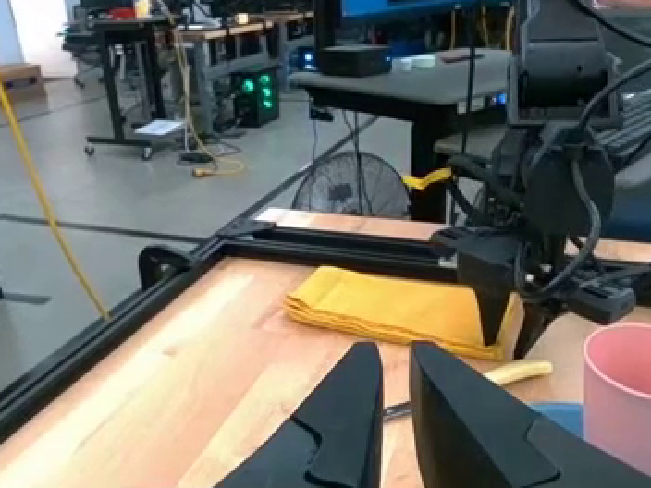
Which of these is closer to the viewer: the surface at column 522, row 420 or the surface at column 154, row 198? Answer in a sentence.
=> Between the surface at column 522, row 420 and the surface at column 154, row 198, the one closer to the camera is the surface at column 522, row 420.
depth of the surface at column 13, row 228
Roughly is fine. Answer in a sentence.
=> From where the picture was taken, the surface at column 13, row 228 is about 3.3 meters away.
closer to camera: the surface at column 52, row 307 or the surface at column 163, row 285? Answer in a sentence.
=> The surface at column 52, row 307 and the surface at column 163, row 285 differ in depth, and the closer of them is the surface at column 163, row 285.
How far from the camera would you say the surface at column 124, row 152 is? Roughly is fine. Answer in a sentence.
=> The z-distance from the camera to the surface at column 124, row 152 is 4.6 meters.
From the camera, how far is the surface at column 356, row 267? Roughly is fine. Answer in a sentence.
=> In camera coordinates, the surface at column 356, row 267 has a depth of 0.7 meters.
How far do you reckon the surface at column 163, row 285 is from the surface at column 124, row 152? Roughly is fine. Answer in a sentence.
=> The surface at column 163, row 285 and the surface at column 124, row 152 sit about 4.2 meters from each other.
